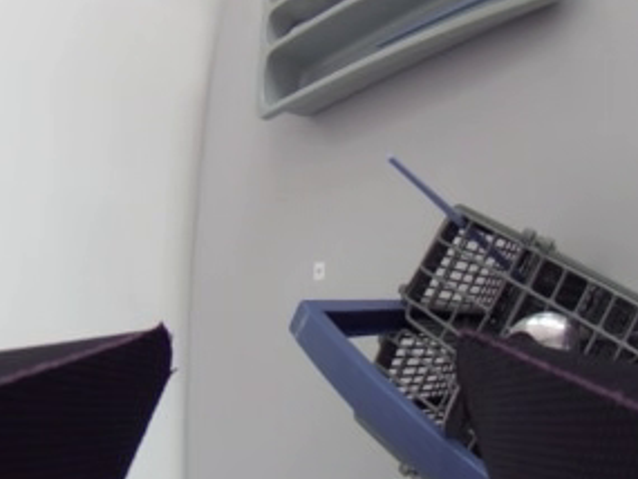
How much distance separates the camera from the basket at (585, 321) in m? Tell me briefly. About 0.207 metres from the camera.
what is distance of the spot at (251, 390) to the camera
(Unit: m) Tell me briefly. Looks like 0.583 metres.
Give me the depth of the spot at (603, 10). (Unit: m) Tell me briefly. About 0.331 metres from the camera.
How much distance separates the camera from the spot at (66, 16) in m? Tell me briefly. The camera is 0.631 metres from the spot at (66, 16).
